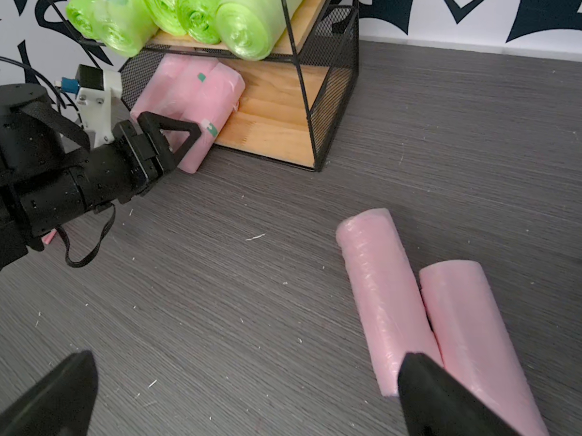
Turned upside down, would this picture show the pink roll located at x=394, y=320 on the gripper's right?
no
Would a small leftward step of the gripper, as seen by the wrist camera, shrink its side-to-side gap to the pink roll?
no
